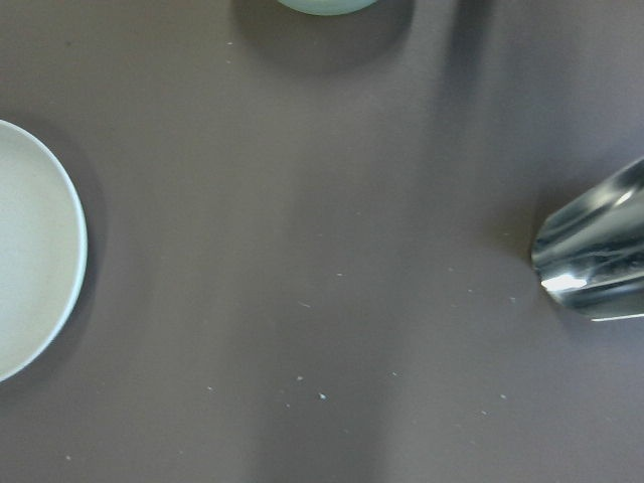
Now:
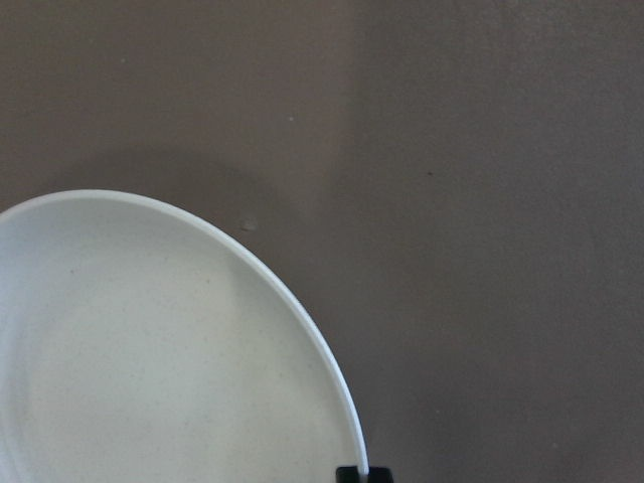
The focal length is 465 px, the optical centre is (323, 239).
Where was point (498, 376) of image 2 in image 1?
[139, 225]
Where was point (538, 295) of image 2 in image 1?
[157, 184]
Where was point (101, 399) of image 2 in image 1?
out of view
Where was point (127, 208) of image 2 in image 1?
out of view
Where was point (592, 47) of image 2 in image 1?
[180, 74]
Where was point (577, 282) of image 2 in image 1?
[173, 177]
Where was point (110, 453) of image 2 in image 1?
out of view
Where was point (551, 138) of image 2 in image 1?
[164, 112]
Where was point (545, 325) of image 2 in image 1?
[160, 198]
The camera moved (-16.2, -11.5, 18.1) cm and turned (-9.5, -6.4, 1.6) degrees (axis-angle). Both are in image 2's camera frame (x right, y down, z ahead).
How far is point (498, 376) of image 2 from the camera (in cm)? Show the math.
In image 1: (139, 225)
Lens distortion: small
With the camera's turn undone = (139, 225) rotated by (9.5, 6.4, -1.6) degrees = (193, 153)
Disparity in x = 193 - 498 = -305 px
Pixels from centre = 193 - 323 = -130 px
Depth = (focal length * move right - pixels from centre * move ahead) / disparity = (465 * (-16.2) - (-130) * 18.1) / (-305) = (-7533 - (-2353)) / (-305) = -5180 / (-305) = 17.0 cm
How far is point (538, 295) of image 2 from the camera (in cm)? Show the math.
In image 1: (157, 184)
Lens distortion: small
With the camera's turn undone = (157, 184) rotated by (9.5, 6.4, -1.6) degrees = (207, 111)
Disparity in x = 207 - 538 = -331 px
Pixels from centre = 207 - 323 = -116 px
Depth = (focal length * move right - pixels from centre * move ahead) / disparity = (465 * (-16.2) - (-116) * 18.1) / (-331) = (-7533 - (-2099.6)) / (-331) = -5433.4 / (-331) = 16.4 cm
